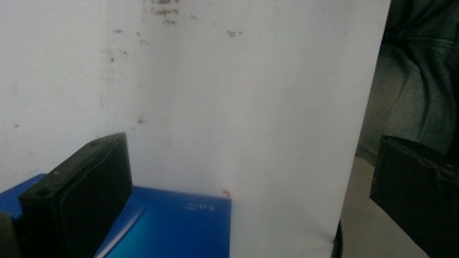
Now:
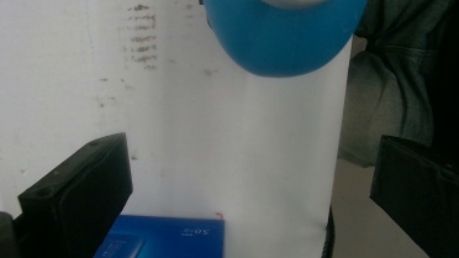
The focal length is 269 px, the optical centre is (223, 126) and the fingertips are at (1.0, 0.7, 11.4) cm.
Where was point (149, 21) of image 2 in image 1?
out of view
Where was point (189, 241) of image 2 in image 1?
[192, 216]
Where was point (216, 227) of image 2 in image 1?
[223, 205]
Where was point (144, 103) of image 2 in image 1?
[159, 61]
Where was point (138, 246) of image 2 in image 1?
[137, 214]
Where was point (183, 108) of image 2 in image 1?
[200, 70]
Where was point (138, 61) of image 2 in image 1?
[158, 14]
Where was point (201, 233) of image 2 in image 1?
[206, 209]
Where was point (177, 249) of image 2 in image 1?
[180, 222]
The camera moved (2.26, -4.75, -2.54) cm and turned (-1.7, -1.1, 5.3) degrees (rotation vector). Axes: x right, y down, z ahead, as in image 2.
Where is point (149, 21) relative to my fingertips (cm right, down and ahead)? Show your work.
In image 1: out of view, so can't triangulate
Depth by eye: about 30.2 cm
Right of the camera = (x - centre x) * depth / focal length = (149 - 223) * 30.2 / 269 = -8.3 cm
Down from the camera = (y - centre y) * depth / focal length = (21 - 126) * 30.2 / 269 = -11.8 cm
Offset = (right, down, depth) - fingertips = (-8.3, -11.8, 30.2) - (1.0, 0.7, 11.4) = (-9.3, -12.5, 18.8) cm
Between the fingers? no
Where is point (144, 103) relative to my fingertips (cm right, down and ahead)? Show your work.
In image 1: (159, 61)
Lens distortion: small
Without the rotation = (159, 61) rotated by (1.7, 1.1, -5.3) degrees = (158, 59)
Disparity in y = 59 - 103 = -44 px
Pixels from centre = 59 - 126 = -67 px
Depth = (focal length * move down - pixels from centre * move ahead) / disparity = (269 * (-4.75) - (-67) * (-2.54)) / (-44) = (-1277.75 - 170.18) / (-44) = -1447.93 / (-44) = 32.9 cm
Right of the camera = (x - centre x) * depth / focal length = (144 - 223) * 32.9 / 269 = -9.7 cm
Down from the camera = (y - centre y) * depth / focal length = (103 - 126) * 32.9 / 269 = -2.8 cm
Offset = (right, down, depth) - fingertips = (-9.7, -2.8, 32.9) - (1.0, 0.7, 11.4) = (-10.7, -3.5, 21.5) cm
Between the fingers? no
